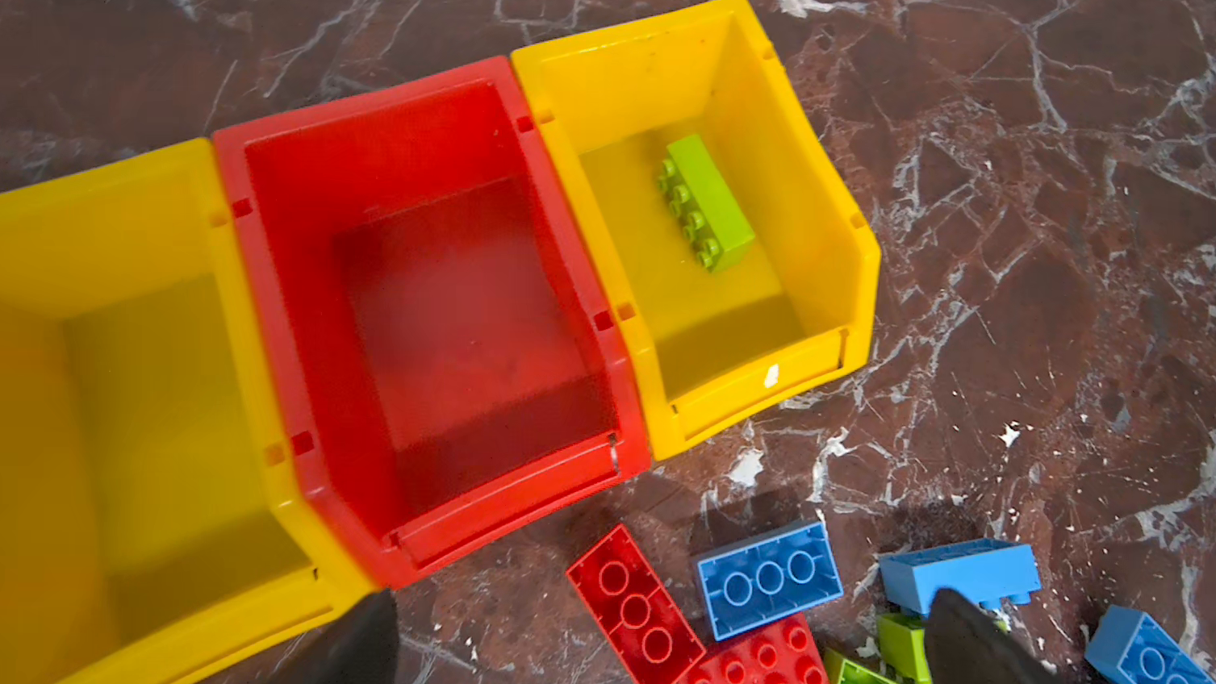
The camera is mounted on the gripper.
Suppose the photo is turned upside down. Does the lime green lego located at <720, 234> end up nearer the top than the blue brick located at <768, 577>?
no
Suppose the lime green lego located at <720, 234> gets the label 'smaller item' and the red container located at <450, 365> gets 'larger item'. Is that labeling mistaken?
no
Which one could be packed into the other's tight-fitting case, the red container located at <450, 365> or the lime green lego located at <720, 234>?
the lime green lego
